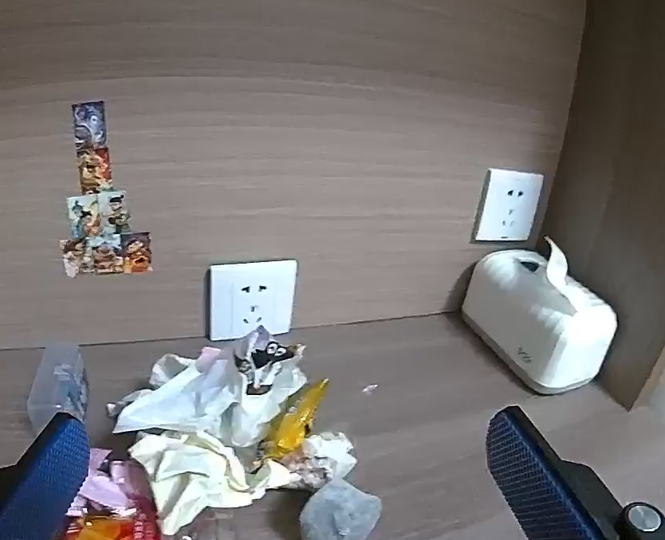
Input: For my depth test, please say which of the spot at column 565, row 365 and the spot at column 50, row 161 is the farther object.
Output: The spot at column 565, row 365 is farther.
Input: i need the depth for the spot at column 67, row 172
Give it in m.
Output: Somewhere near 0.368 meters.
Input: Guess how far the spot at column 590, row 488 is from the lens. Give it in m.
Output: 0.077 meters or so.
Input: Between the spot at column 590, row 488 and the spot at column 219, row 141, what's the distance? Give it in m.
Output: Around 0.391 meters.
